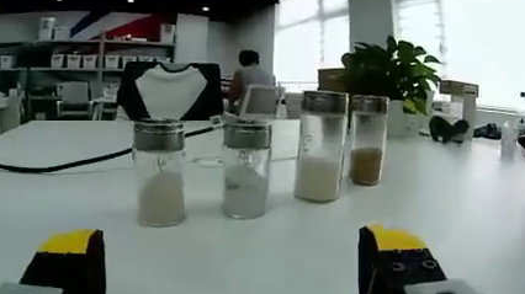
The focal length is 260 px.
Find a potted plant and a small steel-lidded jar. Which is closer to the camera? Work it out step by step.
Potted plant: pixel (396, 71), depth ~ 76.3 cm
Small steel-lidded jar: pixel (245, 138), depth ~ 22.3 cm
Compare the depths: 22.3 < 76.3
Answer: small steel-lidded jar
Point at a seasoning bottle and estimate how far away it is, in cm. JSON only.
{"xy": [158, 139], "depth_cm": 19.4}
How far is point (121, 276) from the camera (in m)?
0.130
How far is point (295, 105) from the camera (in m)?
2.194
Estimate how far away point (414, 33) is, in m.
2.034
